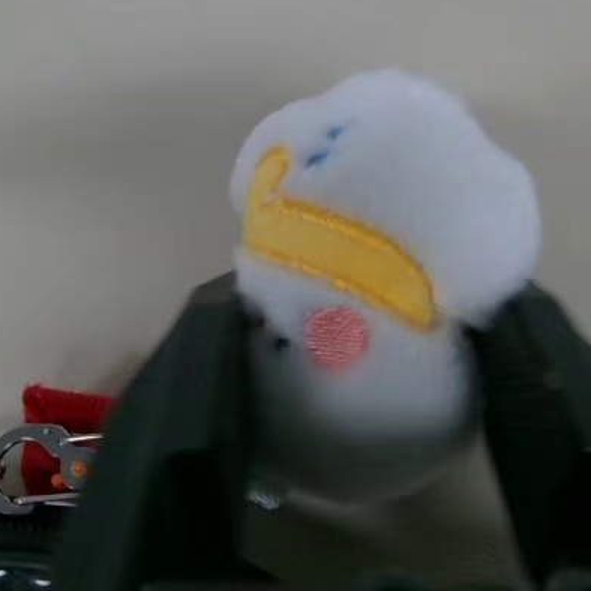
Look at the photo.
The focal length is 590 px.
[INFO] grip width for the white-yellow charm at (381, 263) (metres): 0.04
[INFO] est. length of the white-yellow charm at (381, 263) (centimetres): 6
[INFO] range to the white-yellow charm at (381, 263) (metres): 0.07
